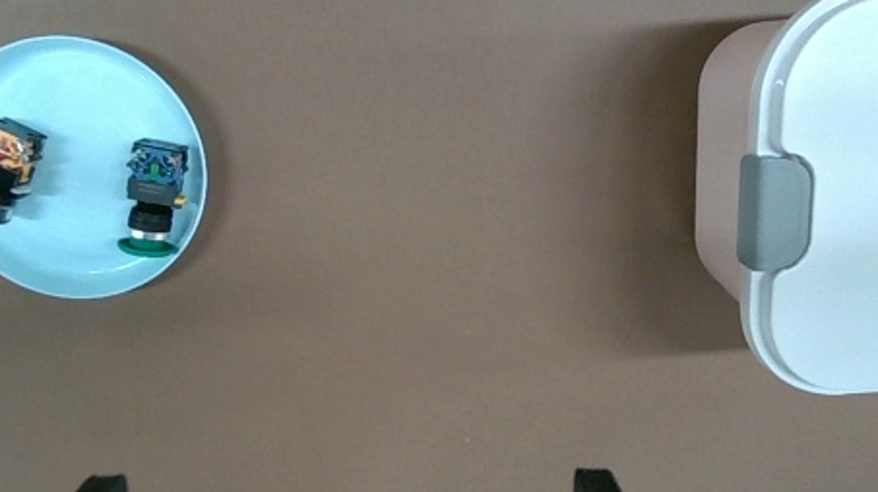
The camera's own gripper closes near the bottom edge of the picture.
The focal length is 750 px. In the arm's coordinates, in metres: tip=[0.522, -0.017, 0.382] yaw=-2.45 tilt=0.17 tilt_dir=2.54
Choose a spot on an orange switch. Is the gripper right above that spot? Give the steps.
Orange switch: pixel (0, 171)
Where the gripper would land: (362, 152)
Offset right in the picture ≈ -0.242 m
Offset up in the picture ≈ -0.001 m
Picture right, in the arm's axes = (cos(yaw), sin(yaw)) = (cos(-2.45), sin(-2.45)) = (-0.770, -0.638)
Picture up, in the arm's axes = (-sin(yaw), cos(yaw)) = (0.638, -0.770)
Move = offset right × picture right + offset up × picture up = -0.242 × (-0.770, -0.638) + (-0.001) × (0.638, -0.770) = (0.186, 0.155) m
New position = tip + move = (0.522, -0.017) + (0.186, 0.155) = (0.708, 0.138) m
Length of the move = √(0.186² + 0.155²) = 0.242 m
Lined up (within 0.02 m)? 0.242 ≥ 0.02, so no
